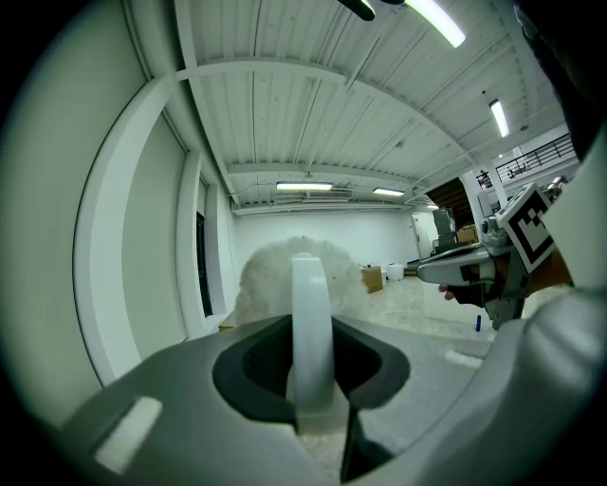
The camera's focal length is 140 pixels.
- Quick one: the handle near (x=310, y=324) nearer the lens than the surface at (x=355, y=119)? Write 1 for yes and 0 for no.
- 1
- Please tell me the depth of the surface at (x=184, y=271) as seen from the camera.
- Around 1.11 metres.
- Estimate the distance from the camera to the surface at (x=282, y=207).
- Around 3.27 metres.
